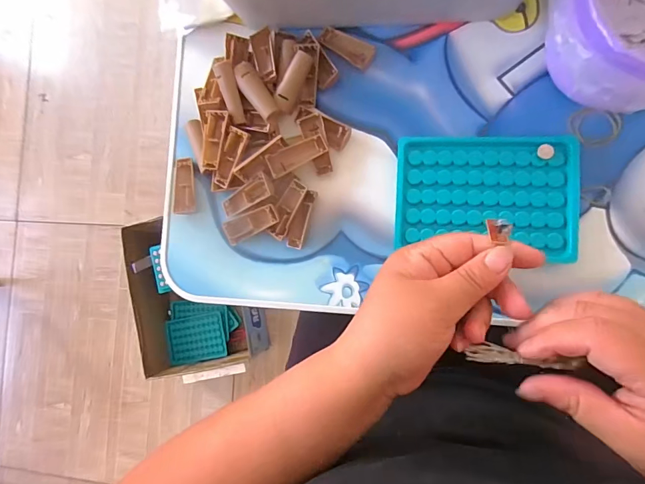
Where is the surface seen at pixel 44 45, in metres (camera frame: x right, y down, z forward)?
(-0.697, -0.493, 0.999)

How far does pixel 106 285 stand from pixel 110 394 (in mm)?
251

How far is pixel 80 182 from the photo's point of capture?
964 mm

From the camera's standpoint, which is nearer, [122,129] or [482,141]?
[482,141]

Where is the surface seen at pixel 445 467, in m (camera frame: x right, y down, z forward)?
(0.072, 0.131, 0.232)

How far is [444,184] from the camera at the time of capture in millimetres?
314

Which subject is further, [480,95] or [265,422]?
[480,95]

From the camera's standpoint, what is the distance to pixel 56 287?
0.958 metres

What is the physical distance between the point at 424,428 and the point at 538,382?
0.092 metres

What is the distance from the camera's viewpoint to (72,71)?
980 millimetres

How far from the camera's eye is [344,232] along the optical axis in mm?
335

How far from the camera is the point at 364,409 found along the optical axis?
0.240 meters

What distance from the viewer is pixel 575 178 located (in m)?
0.296

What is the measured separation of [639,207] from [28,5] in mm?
1357

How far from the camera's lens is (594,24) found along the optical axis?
231 mm

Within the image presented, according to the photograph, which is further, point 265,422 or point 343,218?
point 343,218

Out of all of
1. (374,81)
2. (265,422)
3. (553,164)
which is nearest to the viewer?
(265,422)

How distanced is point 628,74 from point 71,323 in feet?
3.589

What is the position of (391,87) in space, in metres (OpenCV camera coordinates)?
(0.058, -0.129, 0.334)

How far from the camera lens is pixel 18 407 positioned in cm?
96.5

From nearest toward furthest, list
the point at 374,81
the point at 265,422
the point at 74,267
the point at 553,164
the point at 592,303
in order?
the point at 592,303, the point at 265,422, the point at 553,164, the point at 374,81, the point at 74,267

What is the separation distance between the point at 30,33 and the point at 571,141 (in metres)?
1.252

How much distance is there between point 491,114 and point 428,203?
0.289 feet
